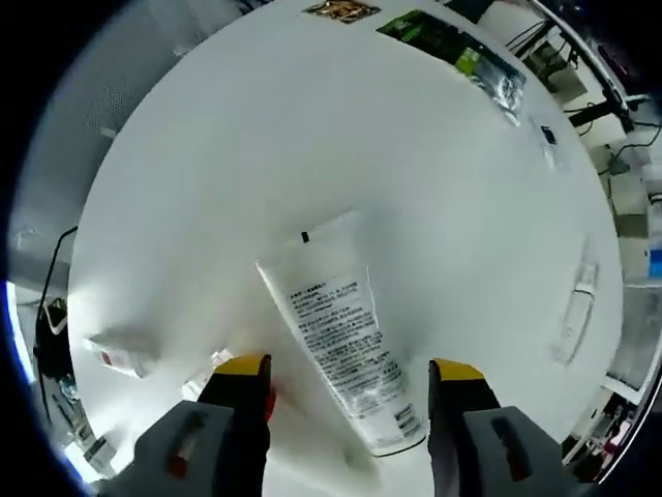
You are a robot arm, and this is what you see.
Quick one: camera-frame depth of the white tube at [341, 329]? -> 11 cm from the camera.
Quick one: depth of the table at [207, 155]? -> 11 cm from the camera.
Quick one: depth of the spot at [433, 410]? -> 7 cm from the camera.
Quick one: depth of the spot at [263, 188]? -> 11 cm from the camera.
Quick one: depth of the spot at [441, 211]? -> 12 cm from the camera.
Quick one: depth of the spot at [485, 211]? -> 13 cm from the camera.
